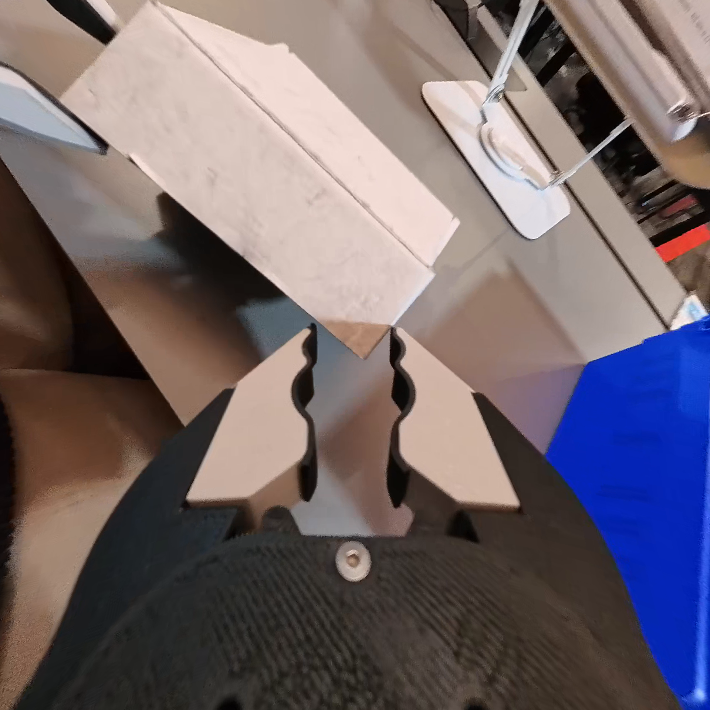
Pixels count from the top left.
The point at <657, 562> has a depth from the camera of 13.3 centimeters.
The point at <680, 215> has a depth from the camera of 281.4 centimeters.
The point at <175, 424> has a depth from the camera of 22.0 centimeters.
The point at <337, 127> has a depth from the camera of 15.9 centimeters.
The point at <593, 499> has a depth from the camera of 18.3 centimeters.
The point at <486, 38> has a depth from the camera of 49.5 centimeters.
